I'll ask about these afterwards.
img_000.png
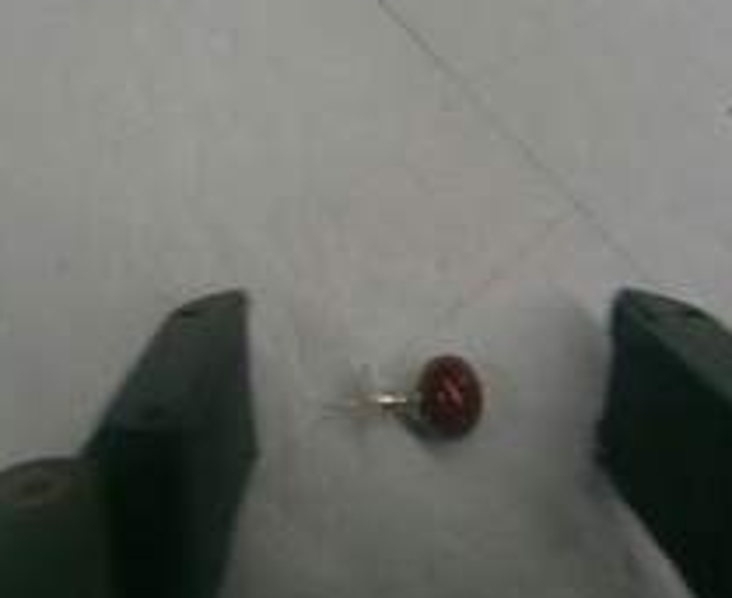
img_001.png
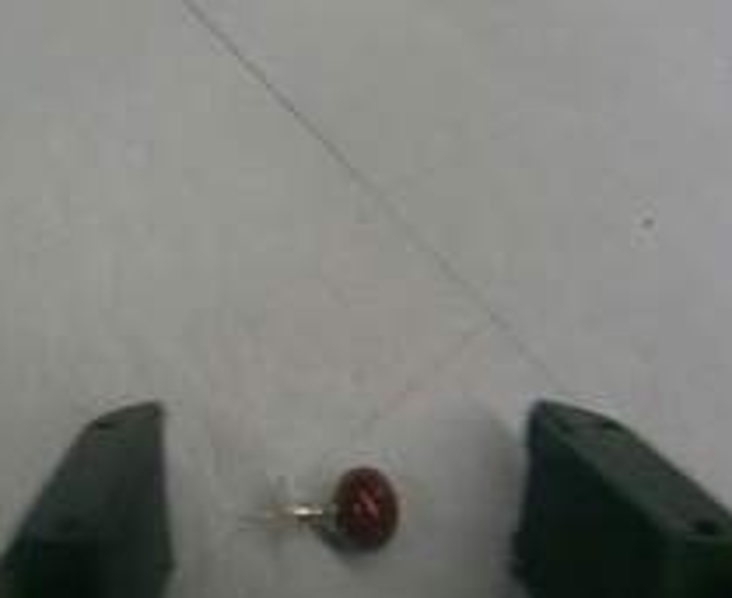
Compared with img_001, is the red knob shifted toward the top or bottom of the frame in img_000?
Top
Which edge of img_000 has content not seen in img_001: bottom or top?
Bottom
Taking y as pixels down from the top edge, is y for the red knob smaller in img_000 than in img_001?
Yes
